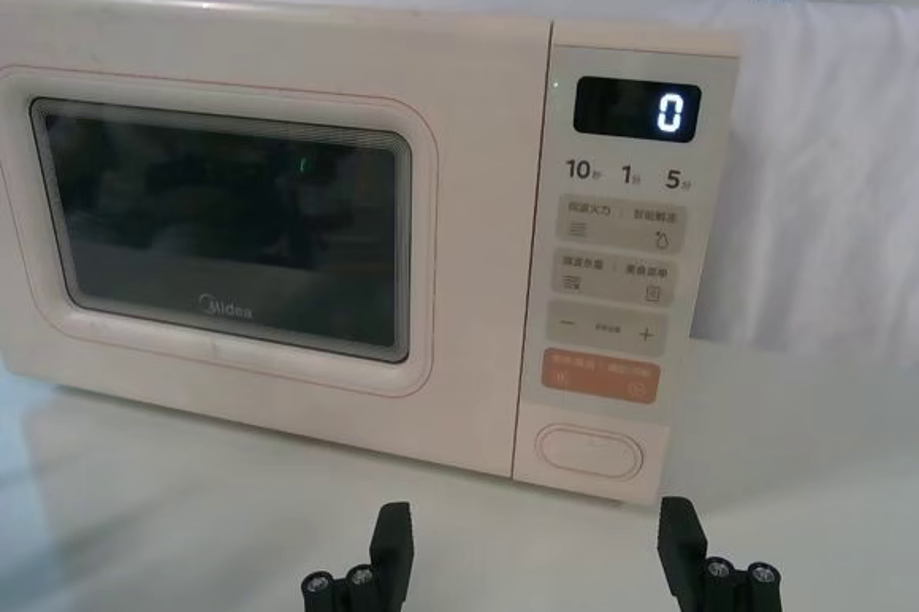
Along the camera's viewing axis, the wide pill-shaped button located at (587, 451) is 339 mm out.
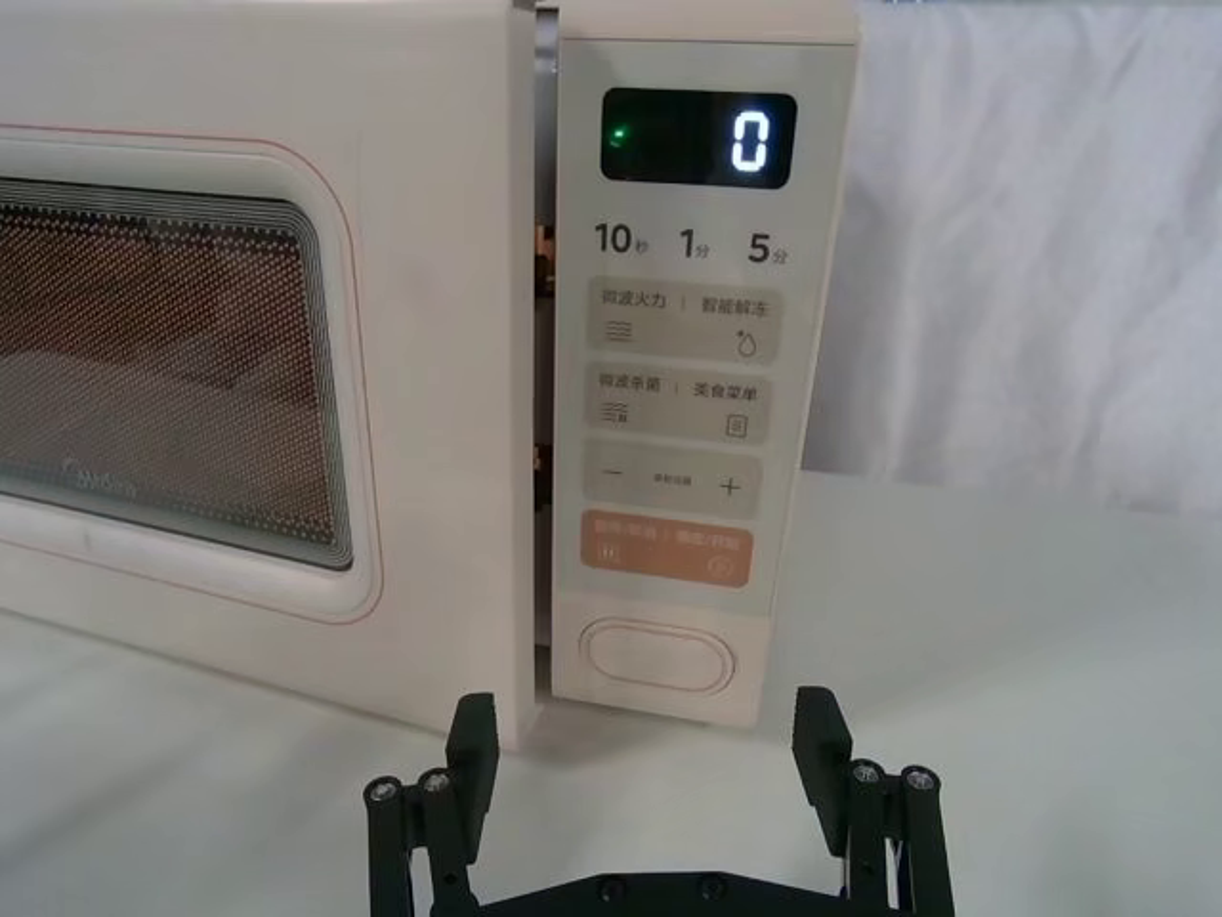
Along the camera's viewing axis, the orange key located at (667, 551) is 262 mm out.
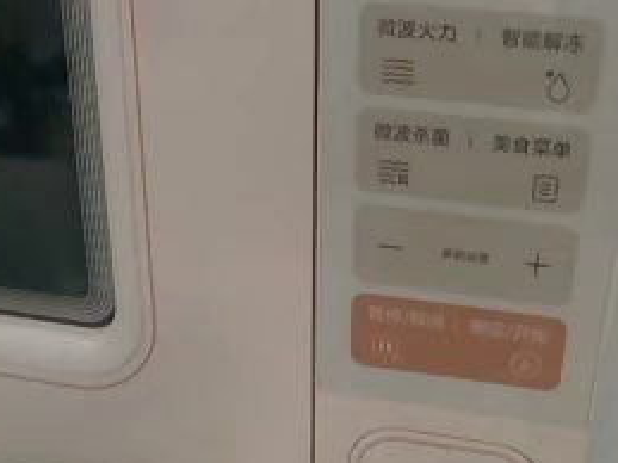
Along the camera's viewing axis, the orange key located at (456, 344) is 262 mm out.
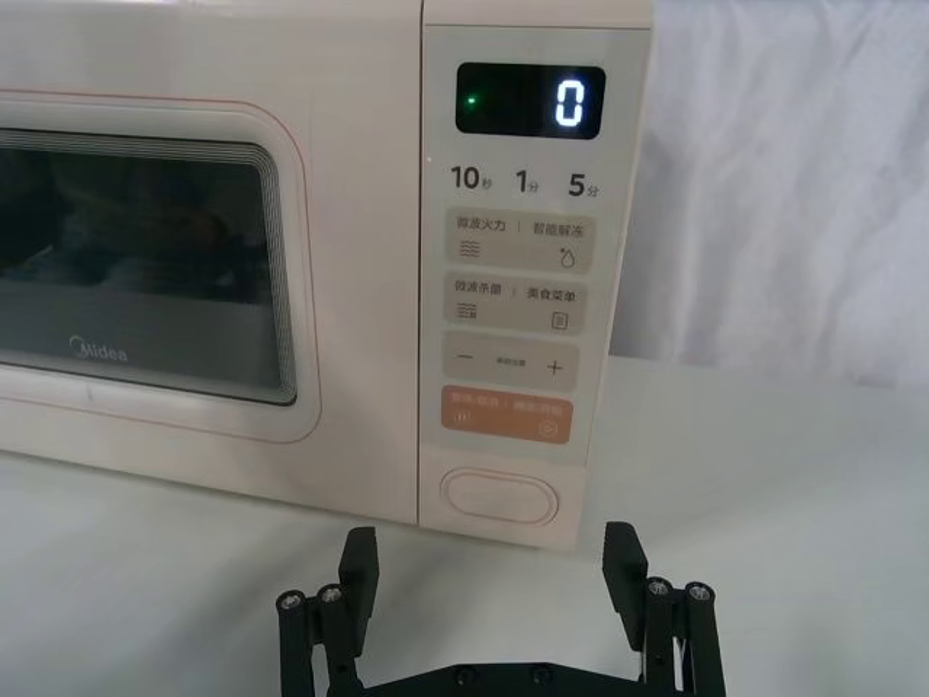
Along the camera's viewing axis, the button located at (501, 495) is 279 mm out.
